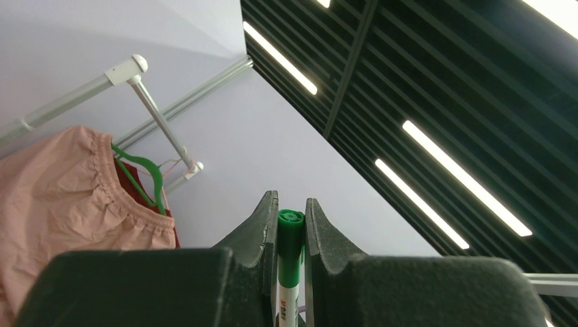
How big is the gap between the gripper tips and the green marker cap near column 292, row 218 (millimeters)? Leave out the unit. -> 15
